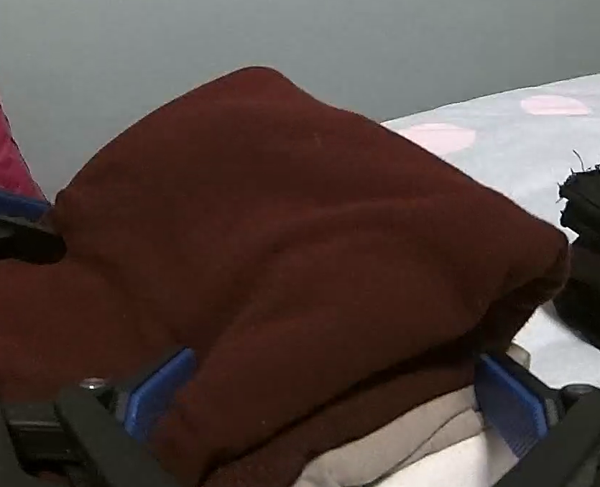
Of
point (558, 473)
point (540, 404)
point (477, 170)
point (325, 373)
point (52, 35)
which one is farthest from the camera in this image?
point (52, 35)

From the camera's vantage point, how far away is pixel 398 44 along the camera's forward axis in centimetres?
128.5

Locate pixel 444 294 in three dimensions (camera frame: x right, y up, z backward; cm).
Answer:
(3.3, -1.2, -12.2)

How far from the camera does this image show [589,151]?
0.420 m

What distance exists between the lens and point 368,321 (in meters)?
0.119

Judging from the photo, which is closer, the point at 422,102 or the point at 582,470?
the point at 582,470

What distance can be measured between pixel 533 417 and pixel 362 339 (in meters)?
0.042

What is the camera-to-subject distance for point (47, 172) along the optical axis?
120.0 cm

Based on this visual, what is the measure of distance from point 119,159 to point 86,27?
3.398 feet

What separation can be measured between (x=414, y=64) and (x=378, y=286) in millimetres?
1325

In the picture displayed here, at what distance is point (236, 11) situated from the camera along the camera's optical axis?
3.739ft

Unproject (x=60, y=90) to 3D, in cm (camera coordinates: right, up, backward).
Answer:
(-55.8, 34.8, -111.7)

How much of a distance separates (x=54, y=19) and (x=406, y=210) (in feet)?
3.880

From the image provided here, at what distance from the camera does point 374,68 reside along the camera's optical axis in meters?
1.299

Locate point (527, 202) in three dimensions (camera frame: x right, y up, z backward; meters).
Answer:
(0.166, 0.030, -0.368)

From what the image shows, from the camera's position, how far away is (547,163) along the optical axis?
1.350 feet

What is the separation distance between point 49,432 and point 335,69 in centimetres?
128.6

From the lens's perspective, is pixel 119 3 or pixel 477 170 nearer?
pixel 477 170

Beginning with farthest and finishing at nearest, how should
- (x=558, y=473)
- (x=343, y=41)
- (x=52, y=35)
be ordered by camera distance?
1. (x=343, y=41)
2. (x=52, y=35)
3. (x=558, y=473)

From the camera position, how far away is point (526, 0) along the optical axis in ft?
4.295

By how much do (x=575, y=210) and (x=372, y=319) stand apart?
0.185m

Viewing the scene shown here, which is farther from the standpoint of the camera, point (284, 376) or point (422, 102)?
point (422, 102)

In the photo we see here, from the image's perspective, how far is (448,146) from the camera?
0.462 metres
